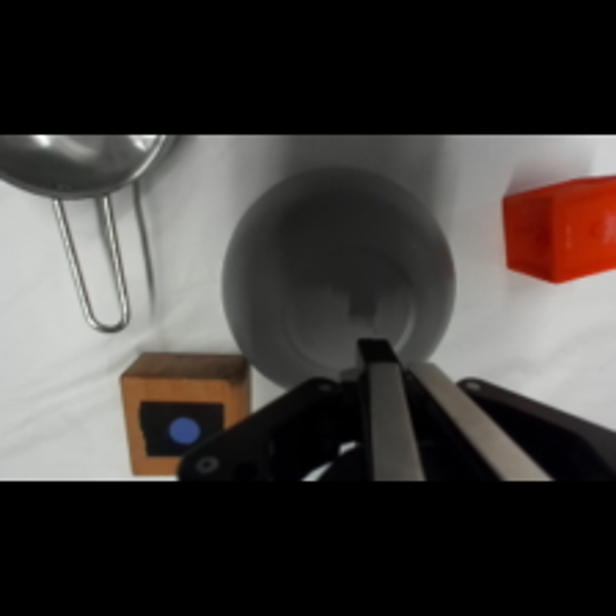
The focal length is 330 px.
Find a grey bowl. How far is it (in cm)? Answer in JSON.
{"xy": [331, 259], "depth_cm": 20.1}
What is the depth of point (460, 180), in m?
0.248
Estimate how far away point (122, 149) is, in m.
0.225
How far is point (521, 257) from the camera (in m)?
0.249
